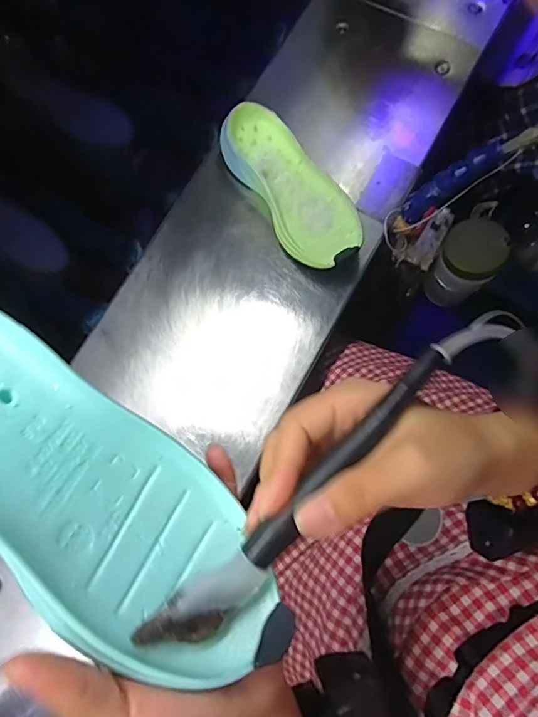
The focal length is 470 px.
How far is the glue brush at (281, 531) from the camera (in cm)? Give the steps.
Edges: (151, 644), (450, 357)
Physical size across the view ≈ 17.7 cm
Apparent size = √((450 − 151)² + (644 − 357)²) = 414 px
Distance from the camera = focal length × physical size / apparent size = 470 × 17.7 / 414 = 20.1 cm
